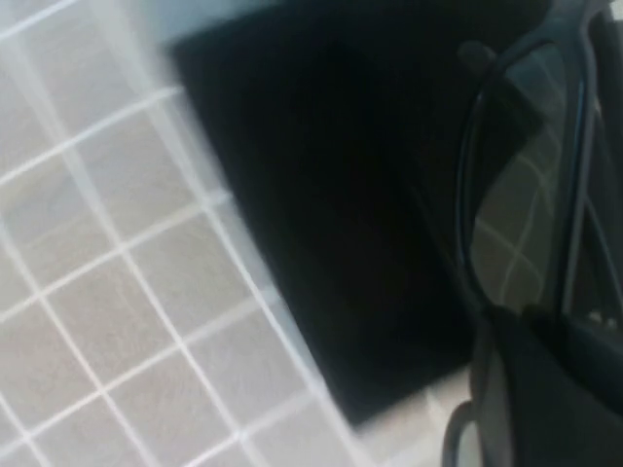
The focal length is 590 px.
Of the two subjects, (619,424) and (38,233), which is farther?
(38,233)

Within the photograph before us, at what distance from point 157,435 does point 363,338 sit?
9.8 centimetres

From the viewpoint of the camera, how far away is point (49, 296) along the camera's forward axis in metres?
0.25

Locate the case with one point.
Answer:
[331, 195]

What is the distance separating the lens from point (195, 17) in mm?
251

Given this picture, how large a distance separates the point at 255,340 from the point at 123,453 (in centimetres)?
7.5

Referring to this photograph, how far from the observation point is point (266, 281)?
0.832 ft

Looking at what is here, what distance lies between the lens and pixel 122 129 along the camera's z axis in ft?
0.81

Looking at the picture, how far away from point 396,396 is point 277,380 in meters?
0.05

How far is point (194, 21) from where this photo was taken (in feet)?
0.82

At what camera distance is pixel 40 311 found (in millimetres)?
247

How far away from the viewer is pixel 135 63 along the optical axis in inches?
9.82

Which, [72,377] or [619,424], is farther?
[72,377]

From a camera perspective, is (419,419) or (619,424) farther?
(419,419)

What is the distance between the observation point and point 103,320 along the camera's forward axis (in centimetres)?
24.8

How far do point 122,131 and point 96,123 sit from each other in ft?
0.04

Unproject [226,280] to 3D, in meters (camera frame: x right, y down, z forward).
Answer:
(-0.035, 0.015, 0.251)

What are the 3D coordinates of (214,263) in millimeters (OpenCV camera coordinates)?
(-40, 7, 250)
